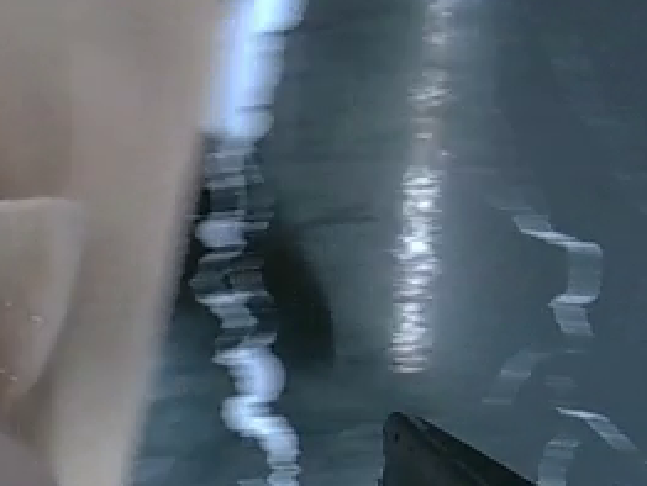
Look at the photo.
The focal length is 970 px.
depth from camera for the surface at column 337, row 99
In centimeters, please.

14.4

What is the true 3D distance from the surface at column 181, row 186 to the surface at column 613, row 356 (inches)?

3.4

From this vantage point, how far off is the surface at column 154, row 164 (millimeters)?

138

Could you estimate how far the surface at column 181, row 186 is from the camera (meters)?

0.141

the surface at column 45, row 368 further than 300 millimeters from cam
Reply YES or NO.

NO

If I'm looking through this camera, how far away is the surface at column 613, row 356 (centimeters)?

18.1

